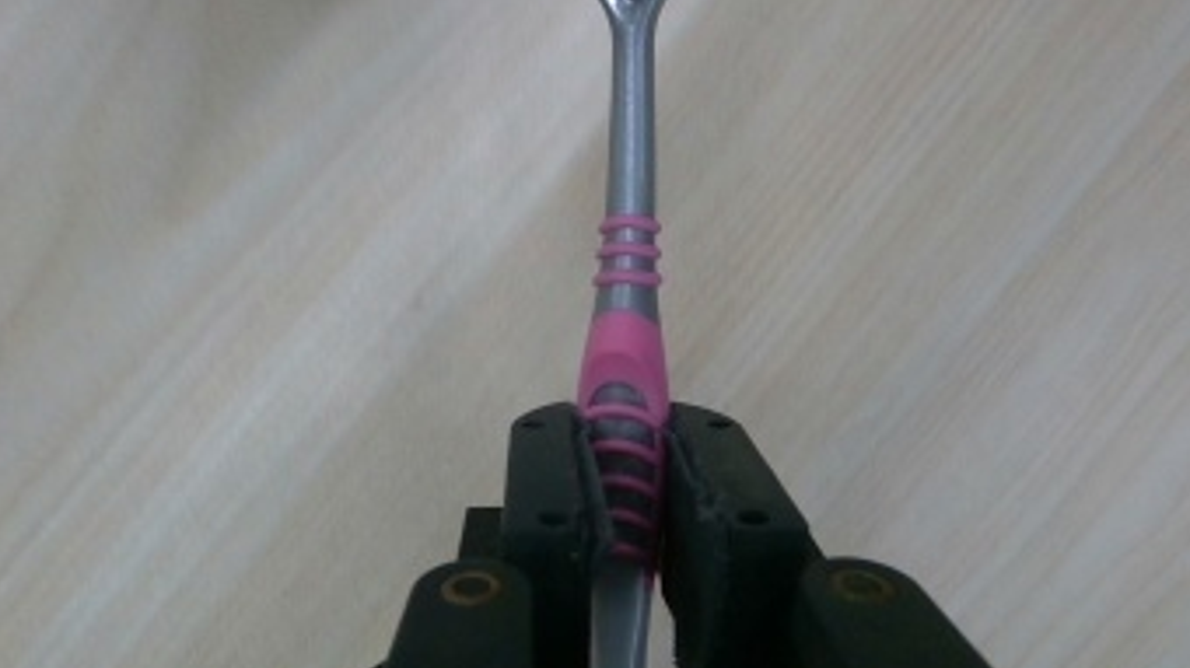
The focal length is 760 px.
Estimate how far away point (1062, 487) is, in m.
0.150
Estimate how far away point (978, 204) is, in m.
0.150
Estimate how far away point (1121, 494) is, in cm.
15.1
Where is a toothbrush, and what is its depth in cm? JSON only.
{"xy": [624, 372], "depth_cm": 9.8}
